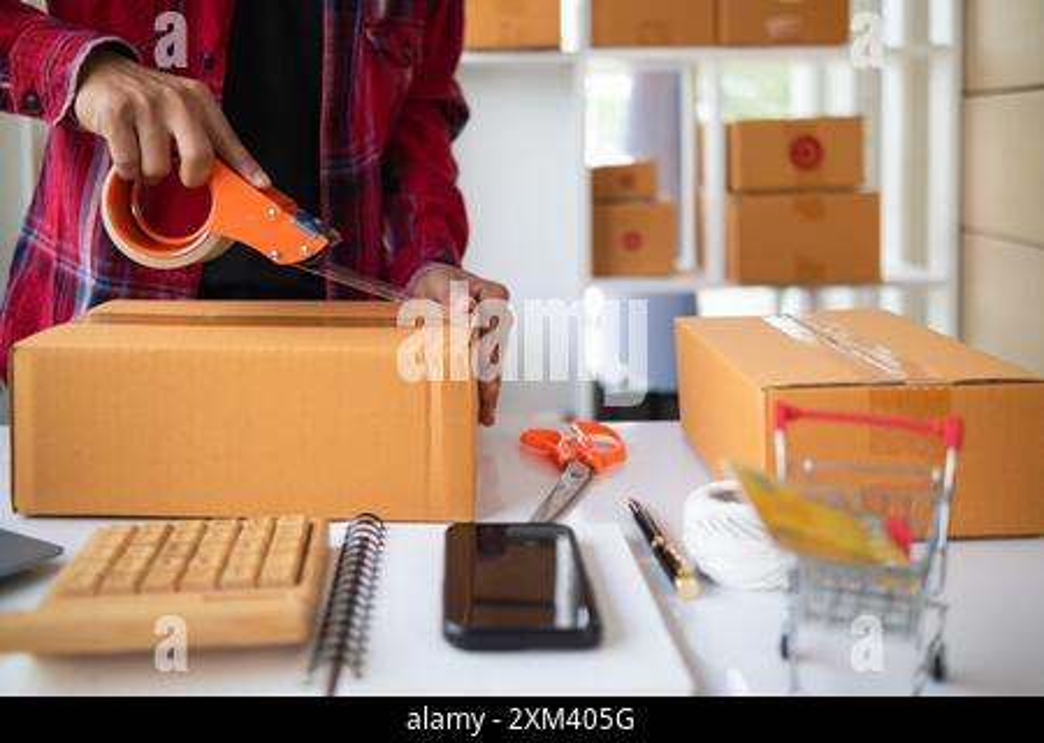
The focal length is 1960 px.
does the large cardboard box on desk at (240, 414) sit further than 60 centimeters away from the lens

yes

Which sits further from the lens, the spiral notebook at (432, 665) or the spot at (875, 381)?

the spot at (875, 381)

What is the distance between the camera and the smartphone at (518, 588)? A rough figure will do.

approx. 94 centimeters

